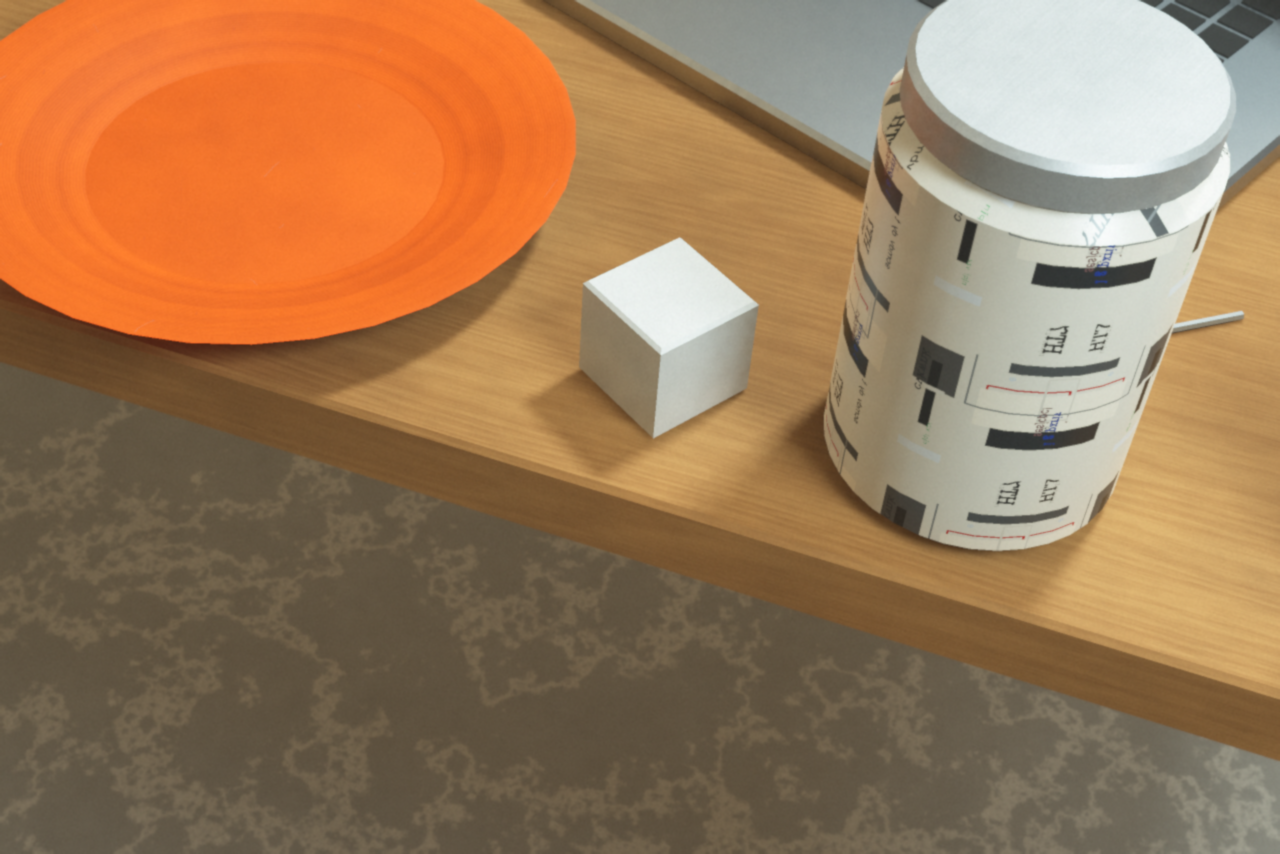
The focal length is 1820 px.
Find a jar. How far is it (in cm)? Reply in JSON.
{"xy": [1022, 262], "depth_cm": 44.7}
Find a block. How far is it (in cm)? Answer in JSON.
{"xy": [666, 336], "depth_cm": 53.1}
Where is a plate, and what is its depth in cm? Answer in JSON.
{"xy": [270, 161], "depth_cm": 62.9}
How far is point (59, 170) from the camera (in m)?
0.61
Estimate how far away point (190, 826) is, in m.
1.46
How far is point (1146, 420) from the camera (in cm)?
57.2
